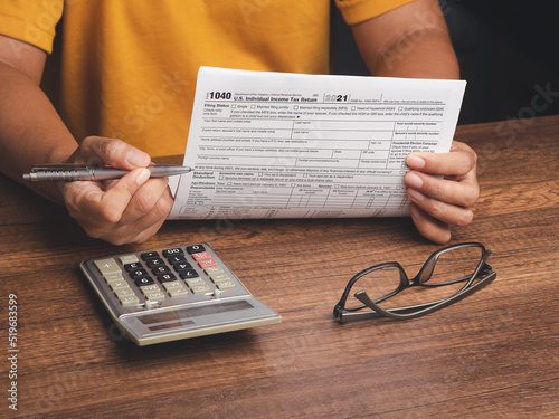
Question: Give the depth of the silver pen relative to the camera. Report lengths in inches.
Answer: 28.7 inches

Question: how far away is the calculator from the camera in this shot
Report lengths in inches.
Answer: 26.7 inches

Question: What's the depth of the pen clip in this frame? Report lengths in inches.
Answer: 28.8 inches

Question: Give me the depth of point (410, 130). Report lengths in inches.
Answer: 30.6 inches

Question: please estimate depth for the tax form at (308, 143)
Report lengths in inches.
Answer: 30.1 inches

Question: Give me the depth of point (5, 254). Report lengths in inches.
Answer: 29.7 inches

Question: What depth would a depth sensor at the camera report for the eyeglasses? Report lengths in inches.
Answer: 29.1 inches

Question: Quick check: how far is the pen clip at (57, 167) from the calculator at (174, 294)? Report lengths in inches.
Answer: 5.5 inches

